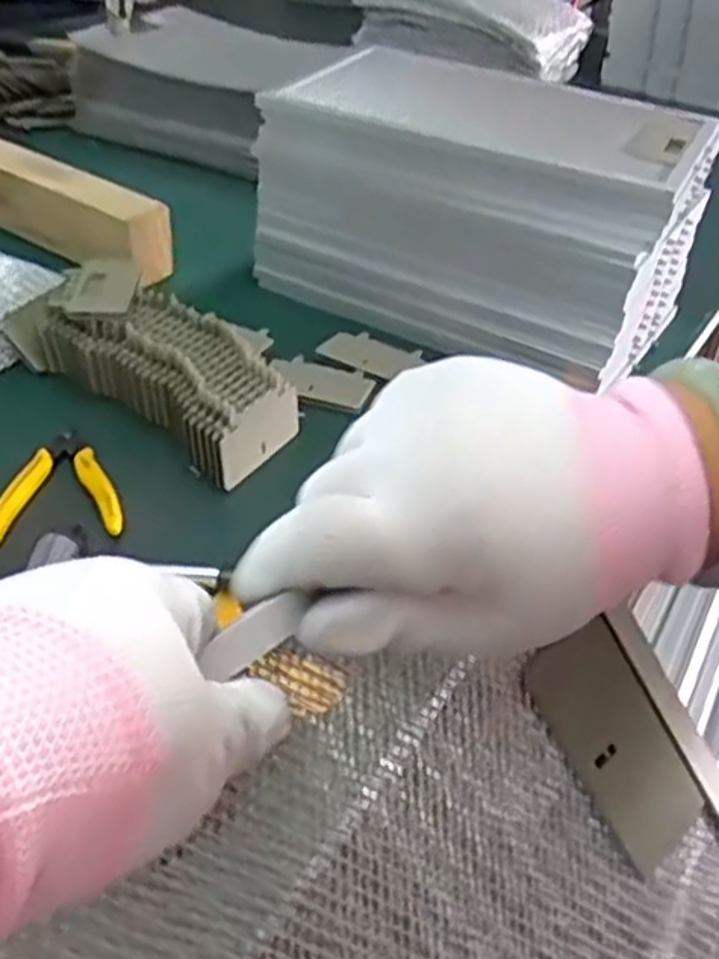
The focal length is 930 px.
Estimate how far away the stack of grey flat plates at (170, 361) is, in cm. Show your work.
Edges: (46, 292), (285, 445)
Physical size: about 20.5 cm
Size in the image = sqrt((285 - 46)^2 + (445 - 292)^2) = 284 px
Distance = focal length * physical size / size in the image = 930 * 20.5 / 284 = 67.1 cm
